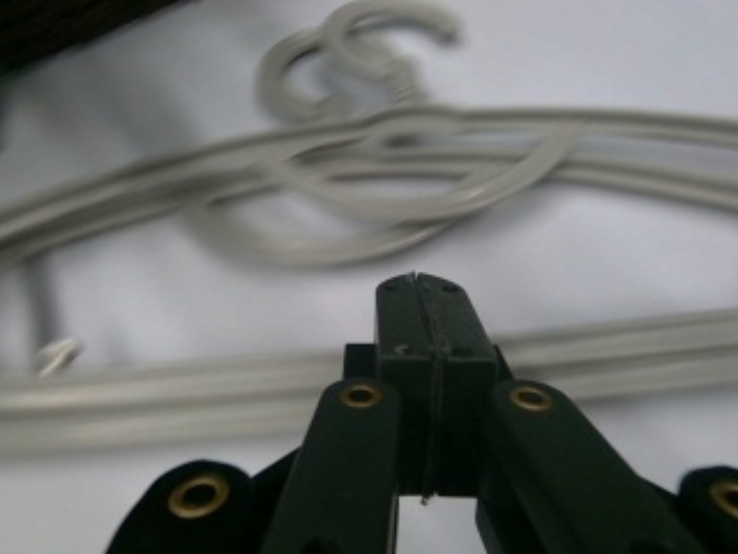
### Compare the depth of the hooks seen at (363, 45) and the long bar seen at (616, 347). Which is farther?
Farther: the hooks

